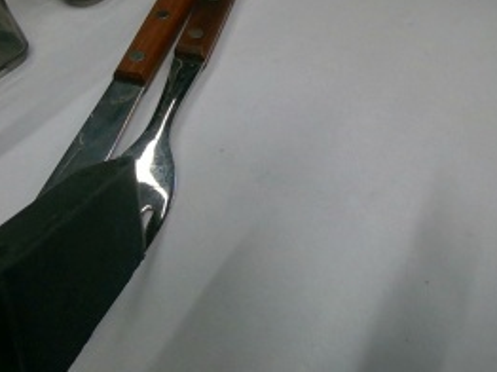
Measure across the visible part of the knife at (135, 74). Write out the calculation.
True span ≈ 1.4 cm
Opposite edges: (119, 64), (150, 83)
Span in the image = √((150 - 119)² + (83 - 64)²) = 36 px
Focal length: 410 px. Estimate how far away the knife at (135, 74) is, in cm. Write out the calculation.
Depth = focal length · true span / span in the image = 410 · 1.4 / 36 = 15.9 cm
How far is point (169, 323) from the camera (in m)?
0.114
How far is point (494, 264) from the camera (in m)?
0.134
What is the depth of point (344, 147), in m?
0.156
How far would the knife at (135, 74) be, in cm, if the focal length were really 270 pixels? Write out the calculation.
Depth = focal length · true span / span in the image = 270 · 1.4 / 36 = 10.5 cm
